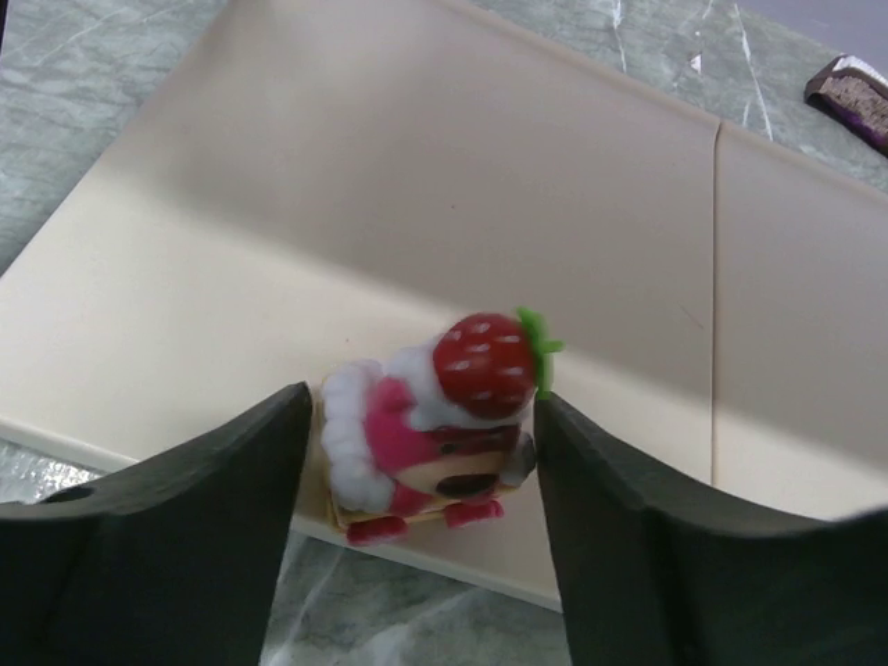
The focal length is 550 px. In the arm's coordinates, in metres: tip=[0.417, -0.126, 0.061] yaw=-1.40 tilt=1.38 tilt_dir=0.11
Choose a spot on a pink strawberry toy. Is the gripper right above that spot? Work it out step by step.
Pink strawberry toy: at (421, 437)
Going straight down, the gripper lands at: (420, 401)
Error right in the picture ~ -0.005 m
Error up in the picture ~ -0.017 m
Picture right, in the arm's axes = (cos(yaw), sin(yaw)) = (cos(-1.40), sin(-1.40)) = (0.170, -0.985)
Picture up, in the arm's axes = (-sin(yaw), cos(yaw)) = (0.985, 0.170)
Move = error right * picture right + error up * picture up = -0.005 * (0.170, -0.985) + (-0.017) * (0.985, 0.170) = (-0.018, 0.002) m
Target = tip + move = (0.417, -0.126) + (-0.018, 0.002) = (0.399, -0.124) m
Distance to move = sqrt((-0.018)**2 + 0.002**2) = 0.018 m
Lined up (within 0.02 m)? 0.018 < 0.02, so yes
